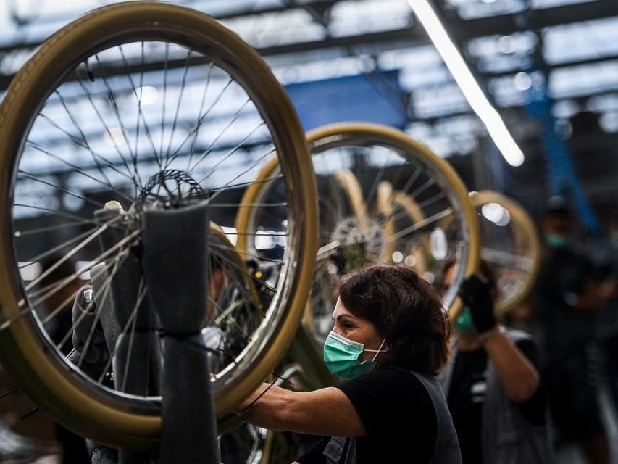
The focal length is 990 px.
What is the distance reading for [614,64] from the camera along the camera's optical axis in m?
19.2

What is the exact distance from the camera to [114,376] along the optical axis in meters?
1.84

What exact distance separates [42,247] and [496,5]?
11335 mm

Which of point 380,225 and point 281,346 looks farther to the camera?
point 380,225

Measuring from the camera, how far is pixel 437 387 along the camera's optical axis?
7.11 ft

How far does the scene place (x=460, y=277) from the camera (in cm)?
359

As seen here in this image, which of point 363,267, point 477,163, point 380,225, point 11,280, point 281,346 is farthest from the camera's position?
point 477,163

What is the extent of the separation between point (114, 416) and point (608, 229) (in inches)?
933

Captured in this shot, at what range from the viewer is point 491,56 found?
16.6 metres

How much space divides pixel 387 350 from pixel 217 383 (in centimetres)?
47

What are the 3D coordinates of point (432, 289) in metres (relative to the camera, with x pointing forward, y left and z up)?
(2.25, -0.28, -0.13)

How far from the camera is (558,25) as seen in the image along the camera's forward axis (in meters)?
12.4

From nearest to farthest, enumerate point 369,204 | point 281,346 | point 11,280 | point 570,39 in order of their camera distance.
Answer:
point 11,280 < point 281,346 < point 369,204 < point 570,39

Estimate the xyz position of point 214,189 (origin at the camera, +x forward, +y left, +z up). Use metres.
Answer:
(2.02, 0.19, 0.09)

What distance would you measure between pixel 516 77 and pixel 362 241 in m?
15.1

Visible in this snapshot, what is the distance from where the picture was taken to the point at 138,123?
86.2 inches

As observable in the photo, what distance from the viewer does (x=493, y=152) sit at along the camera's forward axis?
15.0 meters

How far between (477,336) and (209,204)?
6.61ft

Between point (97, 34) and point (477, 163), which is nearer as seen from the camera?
point (97, 34)

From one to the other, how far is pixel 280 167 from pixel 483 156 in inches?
428

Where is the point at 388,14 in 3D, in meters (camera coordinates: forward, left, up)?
(12.52, -1.01, 2.74)

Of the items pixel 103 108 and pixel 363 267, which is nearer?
pixel 363 267

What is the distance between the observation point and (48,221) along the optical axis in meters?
17.8
